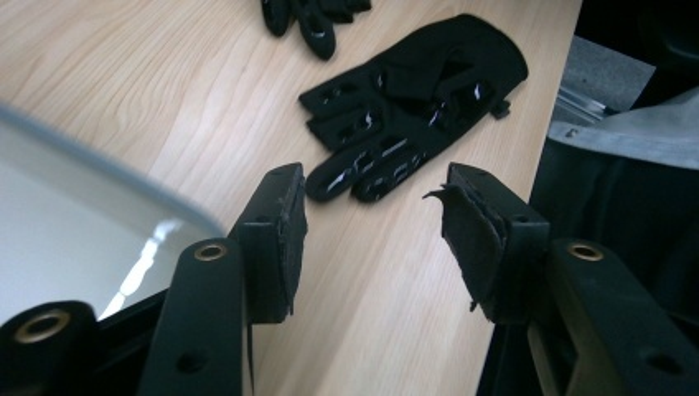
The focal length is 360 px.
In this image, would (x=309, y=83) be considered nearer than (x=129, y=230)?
No

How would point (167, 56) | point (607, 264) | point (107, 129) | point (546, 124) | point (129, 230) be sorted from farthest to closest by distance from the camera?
1. point (546, 124)
2. point (167, 56)
3. point (107, 129)
4. point (129, 230)
5. point (607, 264)

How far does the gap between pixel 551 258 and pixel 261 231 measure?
0.06 m

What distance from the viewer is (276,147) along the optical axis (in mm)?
249

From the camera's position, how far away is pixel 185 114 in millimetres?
248

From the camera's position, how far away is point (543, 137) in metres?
0.29

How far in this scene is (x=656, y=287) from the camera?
0.736ft

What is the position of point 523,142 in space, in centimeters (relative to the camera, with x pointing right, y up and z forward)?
(13.9, 4.5, 28.6)

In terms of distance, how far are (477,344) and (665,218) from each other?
16.0 cm

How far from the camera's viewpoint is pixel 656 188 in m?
0.26

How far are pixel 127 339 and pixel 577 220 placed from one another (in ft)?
0.96

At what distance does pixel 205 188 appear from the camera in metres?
0.23

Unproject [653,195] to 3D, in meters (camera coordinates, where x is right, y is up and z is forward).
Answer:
(0.221, 0.002, 0.258)

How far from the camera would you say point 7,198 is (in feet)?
0.67

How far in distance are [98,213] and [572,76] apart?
1.48 meters

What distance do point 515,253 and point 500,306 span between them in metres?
0.01

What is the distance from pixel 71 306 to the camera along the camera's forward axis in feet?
0.20

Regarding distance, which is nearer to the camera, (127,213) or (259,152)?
(127,213)

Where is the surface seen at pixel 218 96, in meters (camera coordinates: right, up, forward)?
(-0.095, 0.073, 0.258)

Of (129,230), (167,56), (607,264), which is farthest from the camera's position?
(167,56)

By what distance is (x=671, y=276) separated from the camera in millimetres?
223

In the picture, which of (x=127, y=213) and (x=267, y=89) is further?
(x=267, y=89)

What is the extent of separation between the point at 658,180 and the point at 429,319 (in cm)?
20.5
